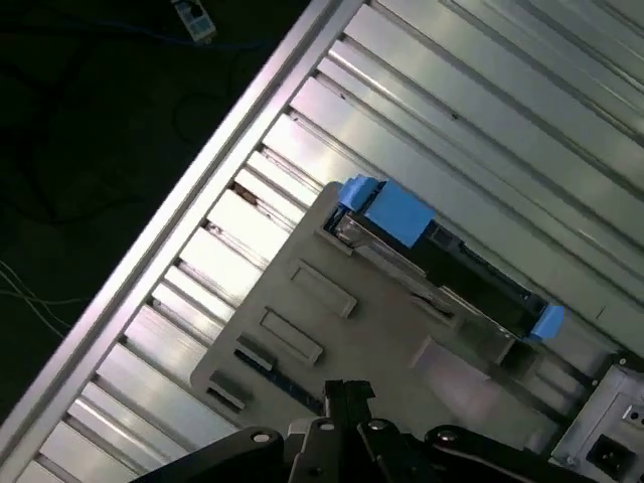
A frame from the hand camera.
Q1. The point at <70, 116> and the point at <509, 332>: which one is nearer to the camera?
A1. The point at <509, 332>, I think.

Q2. What's the range from the camera to the point at <576, 143>? Roughly is fine.
A2. 34 cm.

Q3. Tell me how far it is between the point at <509, 332> and the point at <576, 143>. Roughly is fine.
A3. Estimated: 25 cm.

